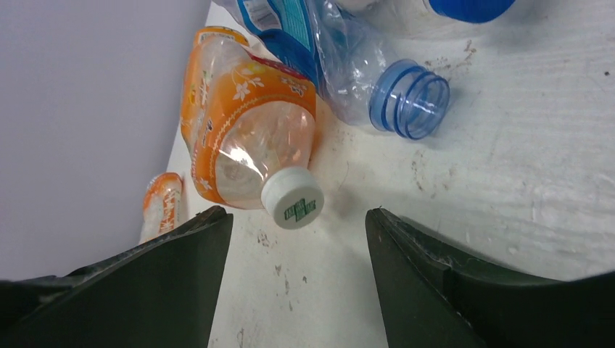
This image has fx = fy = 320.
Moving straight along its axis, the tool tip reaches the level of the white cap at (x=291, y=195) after 1.0 cm.
